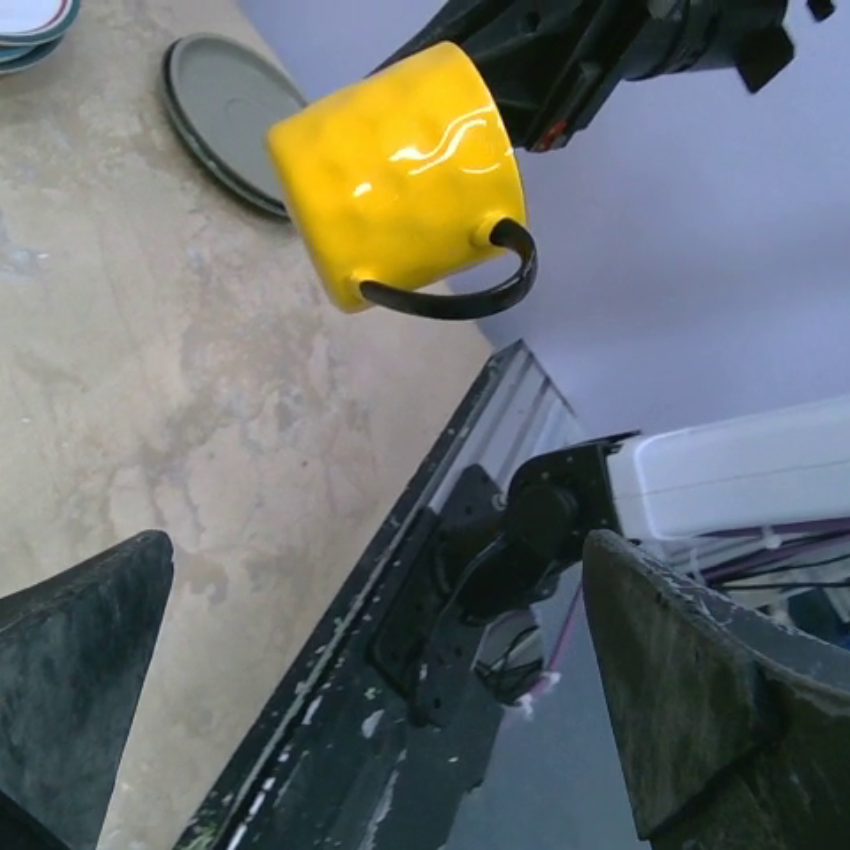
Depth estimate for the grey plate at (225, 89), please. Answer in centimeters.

Looks like 49.2 centimeters.

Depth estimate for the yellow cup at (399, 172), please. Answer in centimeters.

Looks like 25.1 centimeters.

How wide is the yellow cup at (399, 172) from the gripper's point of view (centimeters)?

My estimate is 8.4 centimeters.

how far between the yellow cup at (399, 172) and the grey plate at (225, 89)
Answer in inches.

Somewhere around 12.3 inches.

